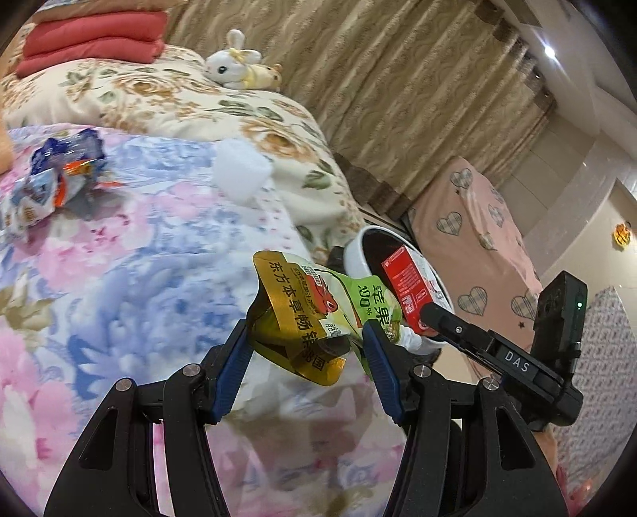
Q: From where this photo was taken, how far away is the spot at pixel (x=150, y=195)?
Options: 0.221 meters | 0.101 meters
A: 0.221 meters
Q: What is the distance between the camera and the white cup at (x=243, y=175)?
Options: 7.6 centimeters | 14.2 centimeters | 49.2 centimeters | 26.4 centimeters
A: 26.4 centimeters
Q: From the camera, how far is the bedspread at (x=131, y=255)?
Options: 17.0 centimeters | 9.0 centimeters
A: 17.0 centimeters
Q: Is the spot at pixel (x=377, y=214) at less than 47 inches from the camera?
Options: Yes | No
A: No
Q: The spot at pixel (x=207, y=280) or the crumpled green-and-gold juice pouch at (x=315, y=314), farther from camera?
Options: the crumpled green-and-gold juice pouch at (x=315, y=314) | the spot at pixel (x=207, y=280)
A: the spot at pixel (x=207, y=280)
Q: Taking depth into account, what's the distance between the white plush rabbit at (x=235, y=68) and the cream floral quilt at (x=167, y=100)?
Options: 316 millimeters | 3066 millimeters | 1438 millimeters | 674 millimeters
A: 316 millimeters
